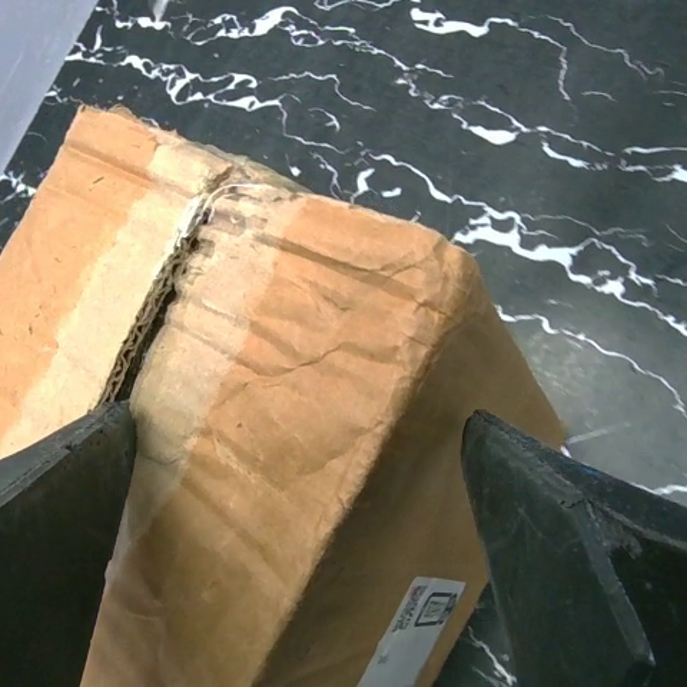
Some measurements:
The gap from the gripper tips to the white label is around 8 cm.
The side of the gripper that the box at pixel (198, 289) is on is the left.
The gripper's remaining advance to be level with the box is 2 cm.
